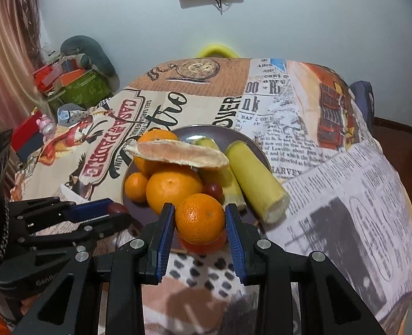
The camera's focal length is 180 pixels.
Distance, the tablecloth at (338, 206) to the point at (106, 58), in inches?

65.7 inches.

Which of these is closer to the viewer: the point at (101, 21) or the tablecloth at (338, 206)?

The tablecloth at (338, 206).

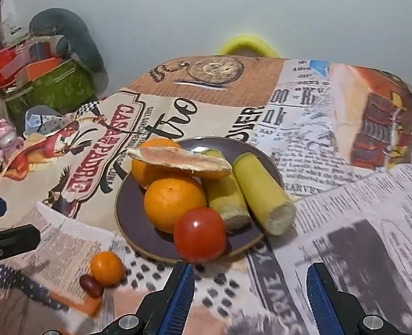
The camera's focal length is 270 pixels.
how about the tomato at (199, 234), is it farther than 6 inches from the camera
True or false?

True.

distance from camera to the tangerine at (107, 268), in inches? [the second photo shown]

9.5 inches.

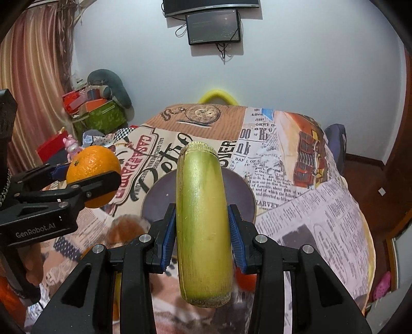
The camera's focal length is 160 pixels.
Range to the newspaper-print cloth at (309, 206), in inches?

9.8 inches.

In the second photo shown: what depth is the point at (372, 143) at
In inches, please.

13.9 inches.

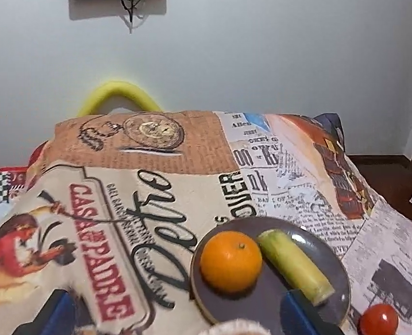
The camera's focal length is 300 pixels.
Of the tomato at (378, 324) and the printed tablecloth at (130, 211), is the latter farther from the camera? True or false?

True.

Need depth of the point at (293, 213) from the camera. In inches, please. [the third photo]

9.6 inches.

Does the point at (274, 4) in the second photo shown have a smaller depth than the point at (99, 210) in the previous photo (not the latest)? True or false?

False.

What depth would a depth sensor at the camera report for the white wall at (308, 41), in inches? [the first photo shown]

34.3 inches.

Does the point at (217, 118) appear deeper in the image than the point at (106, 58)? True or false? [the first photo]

False.

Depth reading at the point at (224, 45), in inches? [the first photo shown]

41.5 inches.

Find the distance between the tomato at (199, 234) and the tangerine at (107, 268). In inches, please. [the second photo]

4.0 inches.

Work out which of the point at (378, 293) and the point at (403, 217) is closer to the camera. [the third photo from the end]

The point at (378, 293).

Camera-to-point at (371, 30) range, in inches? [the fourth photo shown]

57.0 inches.

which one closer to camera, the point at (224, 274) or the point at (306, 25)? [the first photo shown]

The point at (224, 274).

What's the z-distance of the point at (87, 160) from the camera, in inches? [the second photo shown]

16.7 inches.

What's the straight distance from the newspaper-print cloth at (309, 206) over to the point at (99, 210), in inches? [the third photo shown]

16.7 inches.

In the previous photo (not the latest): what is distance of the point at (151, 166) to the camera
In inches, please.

15.1 inches.

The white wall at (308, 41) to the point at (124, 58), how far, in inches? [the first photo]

54.7 inches.

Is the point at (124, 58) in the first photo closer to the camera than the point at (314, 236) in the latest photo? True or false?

False.

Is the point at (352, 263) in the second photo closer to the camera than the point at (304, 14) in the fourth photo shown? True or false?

True.

